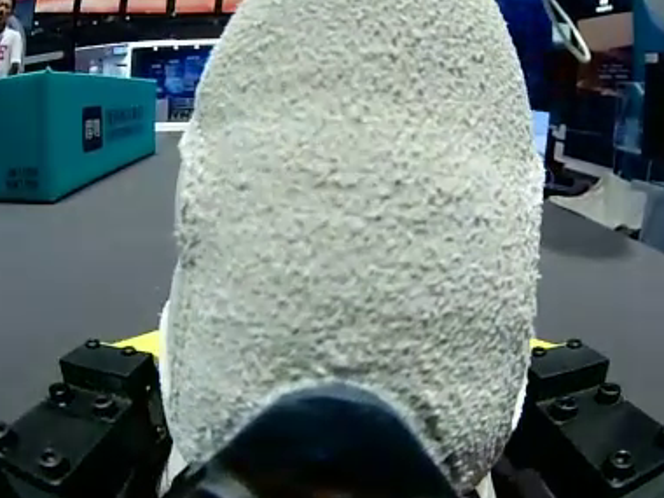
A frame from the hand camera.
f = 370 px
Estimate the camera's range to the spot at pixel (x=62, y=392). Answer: That's 2.3 in.
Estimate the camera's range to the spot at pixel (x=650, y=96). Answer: That's 31.0 in.
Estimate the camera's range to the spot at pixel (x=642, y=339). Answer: That's 5.8 in.
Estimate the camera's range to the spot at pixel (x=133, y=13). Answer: That's 168.9 in.
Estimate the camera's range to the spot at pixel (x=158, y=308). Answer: That's 7.0 in.
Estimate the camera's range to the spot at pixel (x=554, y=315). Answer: That's 7.2 in.
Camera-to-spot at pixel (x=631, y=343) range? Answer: Estimated at 5.7 in.
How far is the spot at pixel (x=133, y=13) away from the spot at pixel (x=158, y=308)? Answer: Estimated: 246.2 in.
